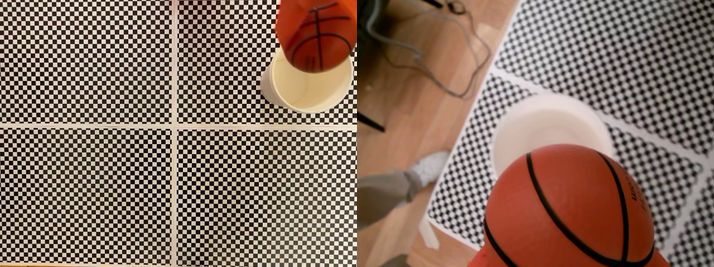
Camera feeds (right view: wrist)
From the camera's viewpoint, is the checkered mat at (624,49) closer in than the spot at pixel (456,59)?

Yes

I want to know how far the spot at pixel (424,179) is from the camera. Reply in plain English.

0.879 meters.

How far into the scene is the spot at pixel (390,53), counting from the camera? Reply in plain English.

1.031 meters, roughly.

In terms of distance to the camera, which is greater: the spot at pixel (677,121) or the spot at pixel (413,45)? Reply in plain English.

The spot at pixel (413,45) is further.

